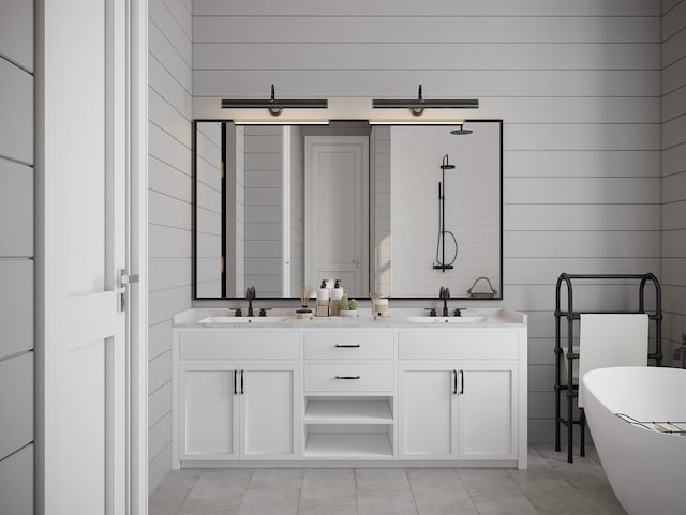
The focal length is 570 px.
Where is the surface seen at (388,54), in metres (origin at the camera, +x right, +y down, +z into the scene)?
(0.29, -1.29, 3.62)

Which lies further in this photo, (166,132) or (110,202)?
(166,132)

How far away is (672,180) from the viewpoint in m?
3.52

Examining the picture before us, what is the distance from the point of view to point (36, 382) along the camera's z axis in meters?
1.34

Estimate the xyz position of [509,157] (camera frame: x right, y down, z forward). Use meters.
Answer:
(1.06, -0.63, 3.64)

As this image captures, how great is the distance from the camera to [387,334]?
3131 millimetres

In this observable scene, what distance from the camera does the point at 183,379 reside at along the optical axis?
10.2ft

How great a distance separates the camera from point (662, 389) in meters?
2.88

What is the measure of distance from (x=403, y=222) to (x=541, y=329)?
112 centimetres

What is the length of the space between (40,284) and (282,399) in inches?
77.1

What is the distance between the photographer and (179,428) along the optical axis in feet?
10.2

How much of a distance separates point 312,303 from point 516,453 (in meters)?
1.48

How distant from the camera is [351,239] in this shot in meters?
3.62

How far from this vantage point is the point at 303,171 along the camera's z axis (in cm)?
363

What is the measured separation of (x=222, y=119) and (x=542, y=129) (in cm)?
204

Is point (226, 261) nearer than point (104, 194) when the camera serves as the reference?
No

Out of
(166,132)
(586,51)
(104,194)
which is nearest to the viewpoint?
(104,194)

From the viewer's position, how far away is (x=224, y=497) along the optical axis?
2797mm

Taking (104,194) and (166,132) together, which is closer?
(104,194)

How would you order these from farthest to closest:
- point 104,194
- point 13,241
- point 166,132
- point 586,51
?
1. point 586,51
2. point 166,132
3. point 104,194
4. point 13,241

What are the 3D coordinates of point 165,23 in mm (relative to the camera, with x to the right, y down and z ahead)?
(-949, -1256, 3059)

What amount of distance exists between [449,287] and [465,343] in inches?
22.3

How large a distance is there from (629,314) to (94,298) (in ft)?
9.38
